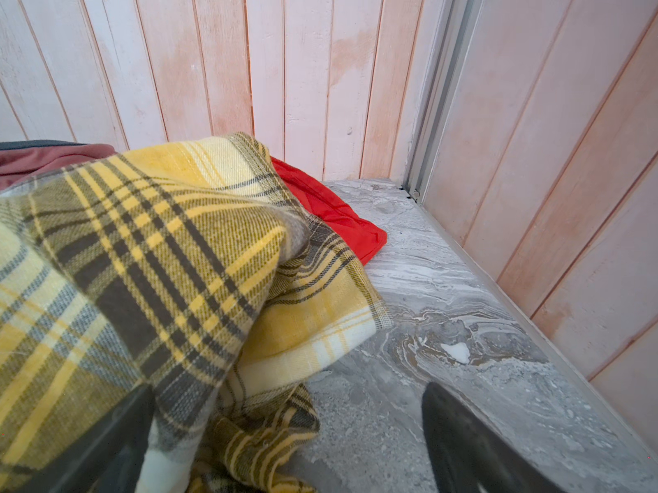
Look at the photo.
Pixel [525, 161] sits 33 cm from the camera.
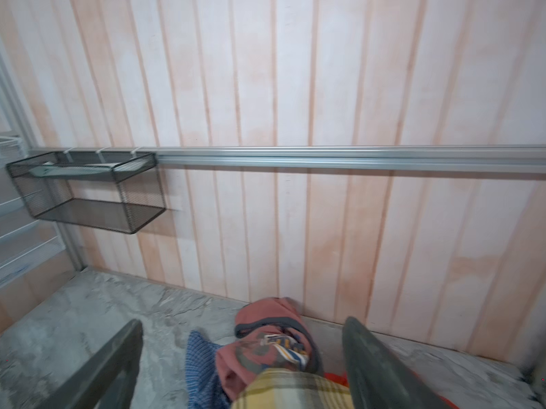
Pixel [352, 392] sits 9 cm from the camera.
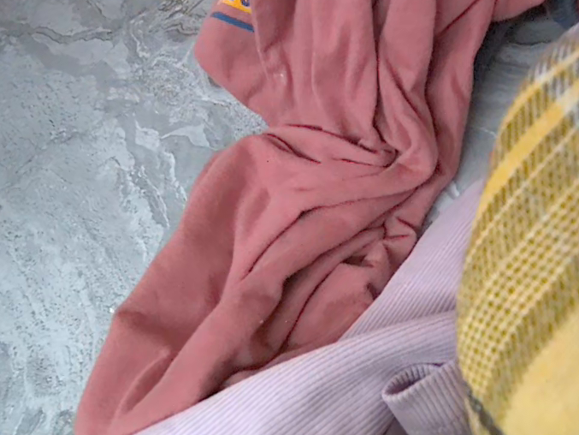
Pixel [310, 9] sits 22 cm from the camera.
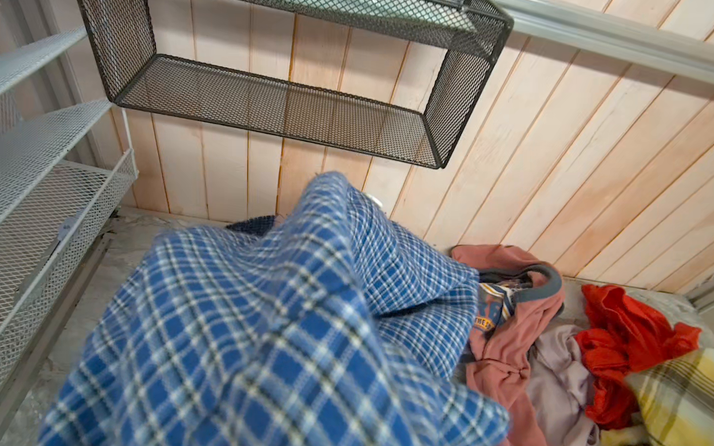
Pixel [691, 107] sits 49 cm from the camera.
